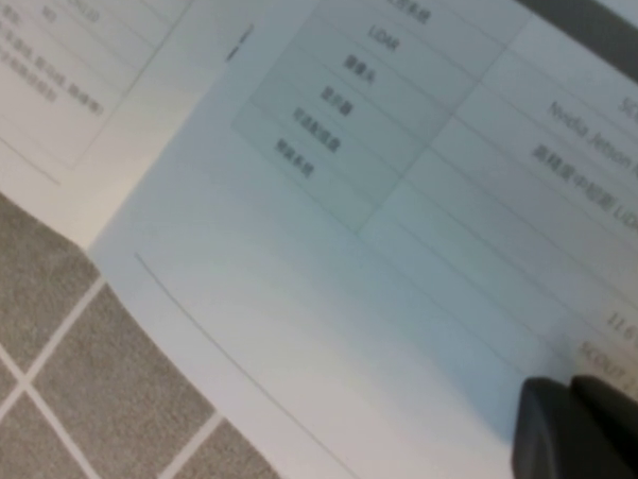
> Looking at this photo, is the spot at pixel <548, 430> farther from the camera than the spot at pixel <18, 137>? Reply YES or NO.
NO
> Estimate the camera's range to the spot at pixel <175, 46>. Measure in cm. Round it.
Approximately 16cm
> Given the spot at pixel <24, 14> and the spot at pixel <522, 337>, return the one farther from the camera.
The spot at pixel <24, 14>
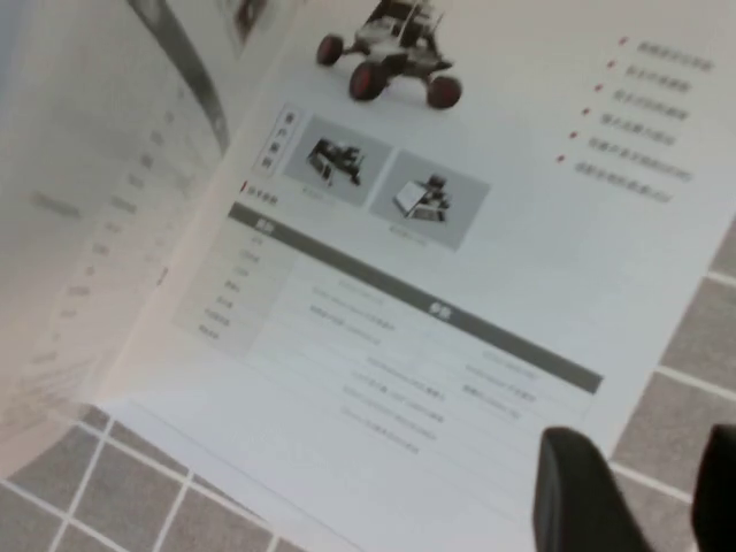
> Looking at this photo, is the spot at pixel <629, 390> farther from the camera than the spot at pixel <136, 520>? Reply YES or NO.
NO
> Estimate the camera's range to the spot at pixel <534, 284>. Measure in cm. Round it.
Approximately 27cm
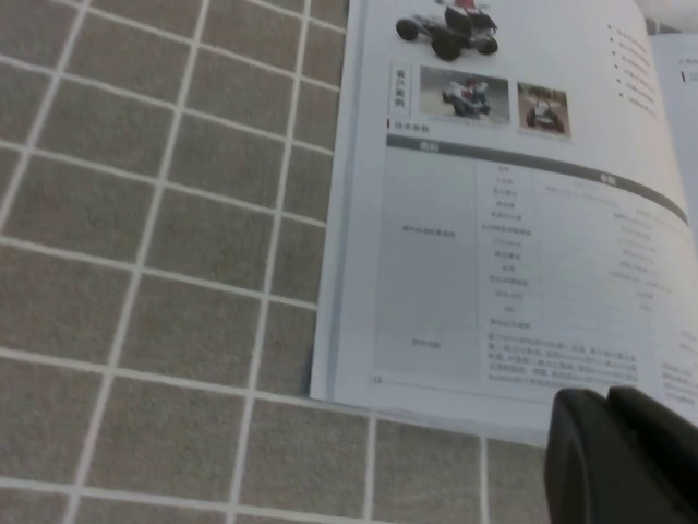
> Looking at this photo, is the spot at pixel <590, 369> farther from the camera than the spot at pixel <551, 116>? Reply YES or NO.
NO
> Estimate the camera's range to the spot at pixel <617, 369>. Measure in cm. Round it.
Approximately 27cm
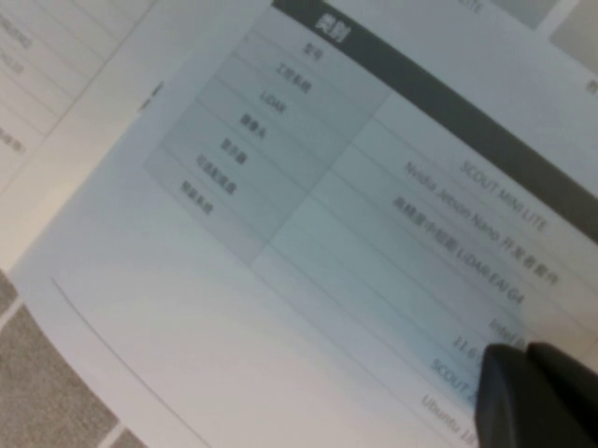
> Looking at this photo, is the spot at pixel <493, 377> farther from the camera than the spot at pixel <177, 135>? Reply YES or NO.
NO
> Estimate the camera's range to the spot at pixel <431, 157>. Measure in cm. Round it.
Approximately 13cm
